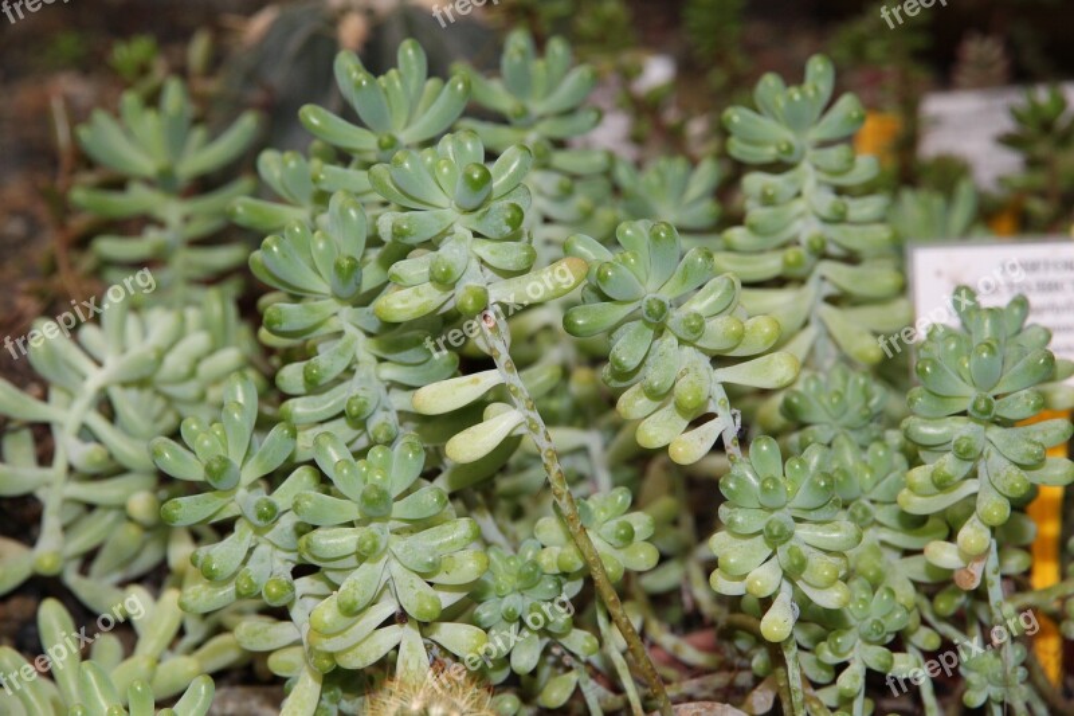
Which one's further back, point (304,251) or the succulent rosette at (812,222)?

The succulent rosette at (812,222), I'd say.

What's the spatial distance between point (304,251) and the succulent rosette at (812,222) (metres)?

About 0.167 metres apart.

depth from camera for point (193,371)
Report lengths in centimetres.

Looks like 53.5 centimetres.

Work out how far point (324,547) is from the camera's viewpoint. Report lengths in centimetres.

It's about 42.2 centimetres away.

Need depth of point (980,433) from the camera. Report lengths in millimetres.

444 millimetres or so.

